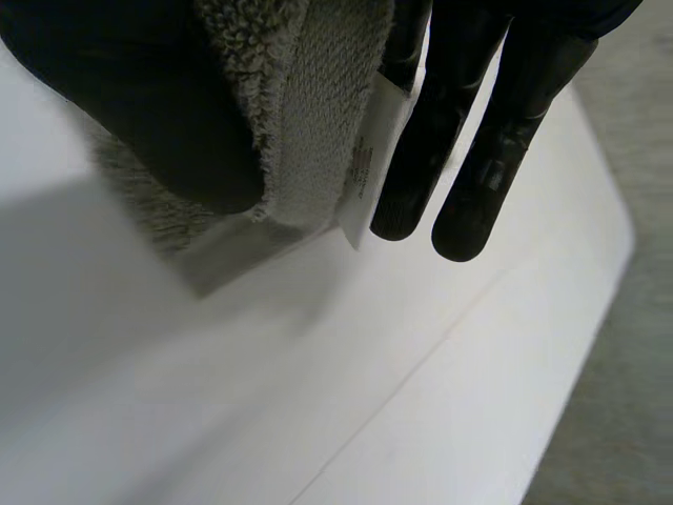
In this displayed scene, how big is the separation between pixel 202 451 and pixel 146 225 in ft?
0.311

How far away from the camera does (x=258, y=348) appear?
0.191 m

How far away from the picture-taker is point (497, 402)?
0.291 meters

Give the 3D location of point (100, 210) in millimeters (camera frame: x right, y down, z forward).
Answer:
(-92, -15, 163)

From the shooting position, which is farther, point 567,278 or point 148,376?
point 567,278

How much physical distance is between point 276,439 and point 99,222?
119 mm

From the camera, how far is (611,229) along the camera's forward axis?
539mm

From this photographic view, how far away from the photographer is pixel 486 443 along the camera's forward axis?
273 millimetres

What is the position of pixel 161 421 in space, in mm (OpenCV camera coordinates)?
(-66, 66, 159)

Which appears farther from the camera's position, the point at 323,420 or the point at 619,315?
the point at 619,315

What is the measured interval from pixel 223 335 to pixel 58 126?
0.106 m

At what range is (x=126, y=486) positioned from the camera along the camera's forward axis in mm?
147

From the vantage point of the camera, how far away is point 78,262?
0.154 m

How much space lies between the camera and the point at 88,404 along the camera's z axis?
0.146 meters

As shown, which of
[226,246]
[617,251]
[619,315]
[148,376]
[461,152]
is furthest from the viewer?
[619,315]

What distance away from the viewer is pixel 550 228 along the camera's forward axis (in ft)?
1.355

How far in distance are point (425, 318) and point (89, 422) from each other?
18.9 cm

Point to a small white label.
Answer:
(368,169)
